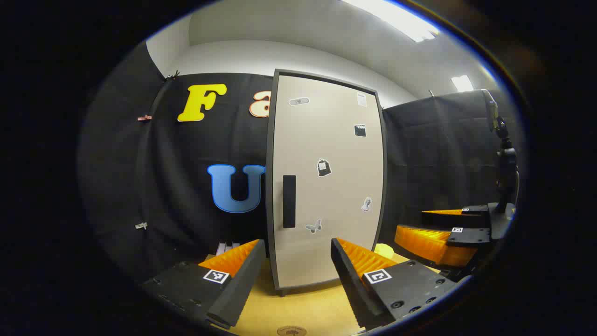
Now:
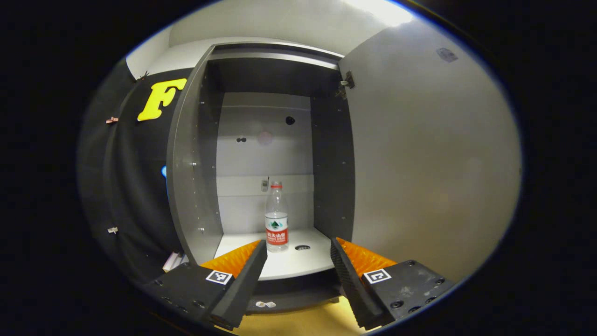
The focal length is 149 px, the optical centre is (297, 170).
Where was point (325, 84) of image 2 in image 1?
hidden
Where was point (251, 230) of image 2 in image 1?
hidden
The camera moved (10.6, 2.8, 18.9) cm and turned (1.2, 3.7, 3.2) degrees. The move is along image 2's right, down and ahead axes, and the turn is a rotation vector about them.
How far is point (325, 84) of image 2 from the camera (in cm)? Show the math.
Match in image 1: hidden, so can't triangulate
Estimated depth ≈ 41.9 cm
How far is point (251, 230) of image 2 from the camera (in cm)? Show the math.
Match in image 1: hidden, so can't triangulate
Estimated depth ≈ 49.4 cm
